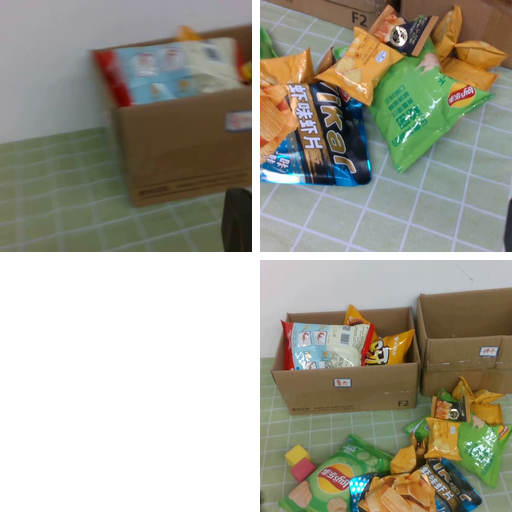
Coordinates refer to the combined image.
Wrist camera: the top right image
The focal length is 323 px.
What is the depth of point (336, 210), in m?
0.335
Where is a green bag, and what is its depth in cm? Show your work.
Pixel: (419, 106)
Edges: (391, 67), (445, 133)
Size in pixels = sqrt((445 - 391)^2 + (133 - 67)^2) = 85 px
Real size ≈ 10.0 cm
Distance = focal length * real size / size in pixels = 323 * 10.0 / 85 = 38.0 cm
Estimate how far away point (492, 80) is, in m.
0.441
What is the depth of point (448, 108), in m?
0.365
